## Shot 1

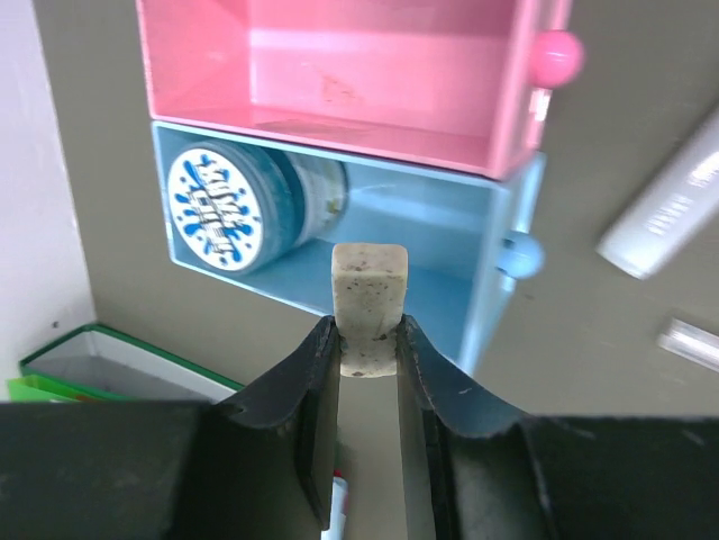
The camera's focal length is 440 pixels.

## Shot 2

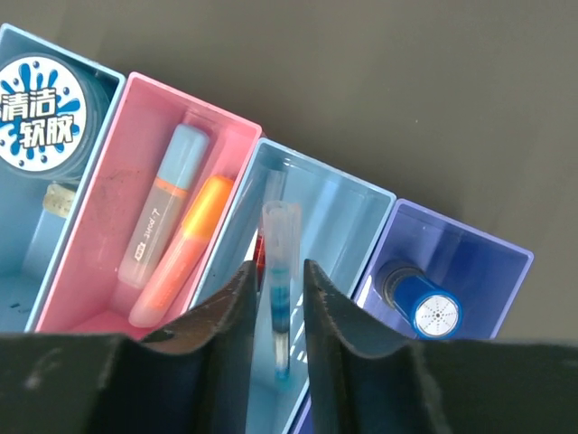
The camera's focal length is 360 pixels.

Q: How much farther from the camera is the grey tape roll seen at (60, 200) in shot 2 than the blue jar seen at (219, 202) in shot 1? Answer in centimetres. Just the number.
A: 4.9
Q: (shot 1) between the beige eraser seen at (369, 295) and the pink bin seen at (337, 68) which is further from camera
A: pink bin
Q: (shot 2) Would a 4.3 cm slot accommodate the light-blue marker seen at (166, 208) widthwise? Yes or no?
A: Yes.
